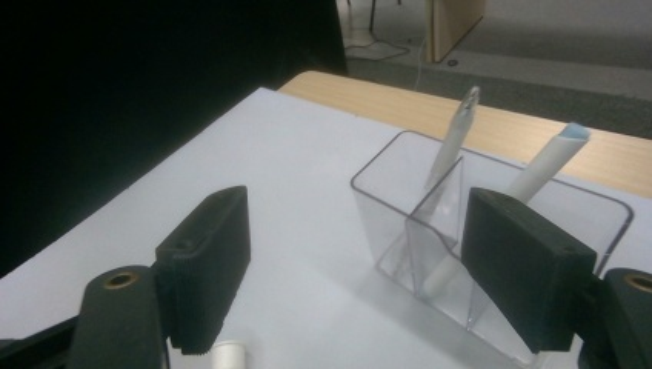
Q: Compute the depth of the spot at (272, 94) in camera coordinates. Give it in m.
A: 0.512m.
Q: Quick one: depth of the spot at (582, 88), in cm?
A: 134.4cm.
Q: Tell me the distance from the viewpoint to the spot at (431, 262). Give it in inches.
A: 7.7in.
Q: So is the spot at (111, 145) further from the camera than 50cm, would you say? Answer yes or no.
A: Yes.
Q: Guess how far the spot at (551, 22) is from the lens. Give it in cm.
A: 172.8cm.
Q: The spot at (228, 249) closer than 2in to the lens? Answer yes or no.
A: No.
